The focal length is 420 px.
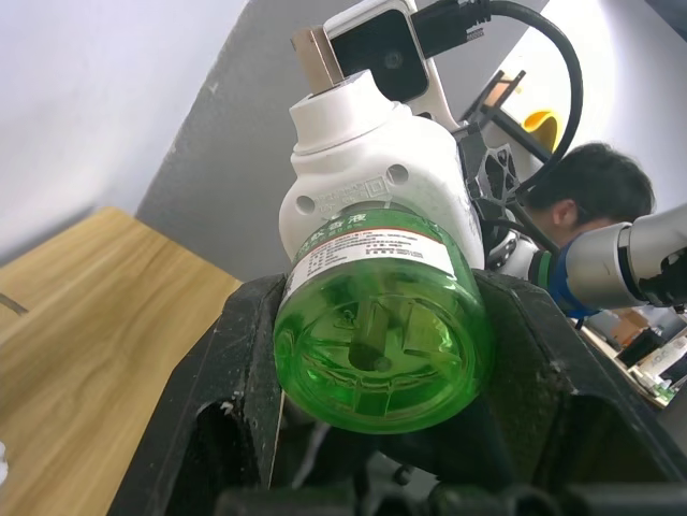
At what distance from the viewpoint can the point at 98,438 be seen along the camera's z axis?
29.6 centimetres

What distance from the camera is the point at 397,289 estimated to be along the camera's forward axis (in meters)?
0.08

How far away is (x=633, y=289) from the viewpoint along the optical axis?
0.27 metres

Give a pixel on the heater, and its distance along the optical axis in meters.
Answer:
(373, 177), 0.111 meters

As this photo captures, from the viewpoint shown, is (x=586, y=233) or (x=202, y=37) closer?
(x=586, y=233)

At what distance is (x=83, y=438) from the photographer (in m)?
0.29

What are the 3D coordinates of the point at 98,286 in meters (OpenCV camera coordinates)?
(-0.237, 0.032, 0.408)

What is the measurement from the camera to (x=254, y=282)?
93 millimetres

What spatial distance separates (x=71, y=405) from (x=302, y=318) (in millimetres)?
307

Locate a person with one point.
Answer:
(590,194)

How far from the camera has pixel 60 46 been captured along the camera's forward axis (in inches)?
11.74

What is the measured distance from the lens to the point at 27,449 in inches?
10.43

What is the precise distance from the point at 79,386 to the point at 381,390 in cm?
31.8

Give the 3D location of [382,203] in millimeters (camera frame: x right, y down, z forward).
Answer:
(10, -13, 112)

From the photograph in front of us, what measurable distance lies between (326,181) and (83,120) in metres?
0.37

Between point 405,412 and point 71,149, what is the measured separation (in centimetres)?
42.6

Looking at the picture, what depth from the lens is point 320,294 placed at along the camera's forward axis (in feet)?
0.26

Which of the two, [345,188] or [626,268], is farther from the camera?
[626,268]

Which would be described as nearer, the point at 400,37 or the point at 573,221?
the point at 400,37
